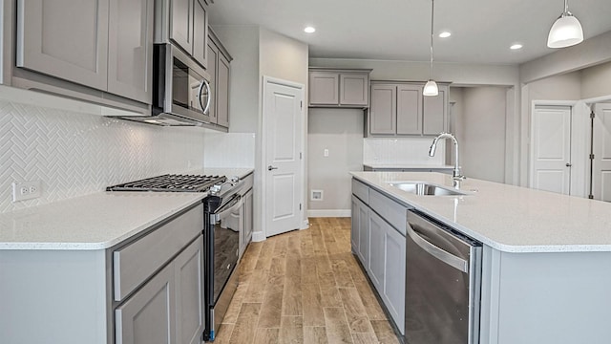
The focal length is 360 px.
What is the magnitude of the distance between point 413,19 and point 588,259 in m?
3.64

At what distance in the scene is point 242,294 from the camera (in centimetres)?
275

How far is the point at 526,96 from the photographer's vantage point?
604 cm

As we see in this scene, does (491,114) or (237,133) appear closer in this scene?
(237,133)

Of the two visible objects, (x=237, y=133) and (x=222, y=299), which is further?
(x=237, y=133)

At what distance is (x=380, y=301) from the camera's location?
261cm

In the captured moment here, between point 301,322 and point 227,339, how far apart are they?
1.60 ft

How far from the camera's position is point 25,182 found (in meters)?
1.46

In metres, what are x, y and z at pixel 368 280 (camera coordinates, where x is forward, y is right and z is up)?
(3.04, 0.54, -0.93)

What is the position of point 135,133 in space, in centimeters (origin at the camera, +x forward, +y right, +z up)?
(241, -115, 26)

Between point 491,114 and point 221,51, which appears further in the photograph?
point 491,114

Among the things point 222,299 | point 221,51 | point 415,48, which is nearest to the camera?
point 222,299

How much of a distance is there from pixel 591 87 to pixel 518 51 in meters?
1.79

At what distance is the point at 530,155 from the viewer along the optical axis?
19.9 ft

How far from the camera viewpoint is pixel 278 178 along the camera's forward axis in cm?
461

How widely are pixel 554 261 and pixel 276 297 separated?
6.58ft

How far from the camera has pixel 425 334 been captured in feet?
5.32

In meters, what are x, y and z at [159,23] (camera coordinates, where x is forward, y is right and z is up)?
(1.91, -0.78, 0.80)

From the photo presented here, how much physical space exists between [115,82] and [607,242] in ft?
6.07

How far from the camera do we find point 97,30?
135 cm

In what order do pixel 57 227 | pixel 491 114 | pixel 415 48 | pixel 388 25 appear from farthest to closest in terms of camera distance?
pixel 491 114, pixel 415 48, pixel 388 25, pixel 57 227

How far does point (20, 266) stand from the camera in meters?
0.99

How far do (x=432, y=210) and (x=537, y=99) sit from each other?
582 cm
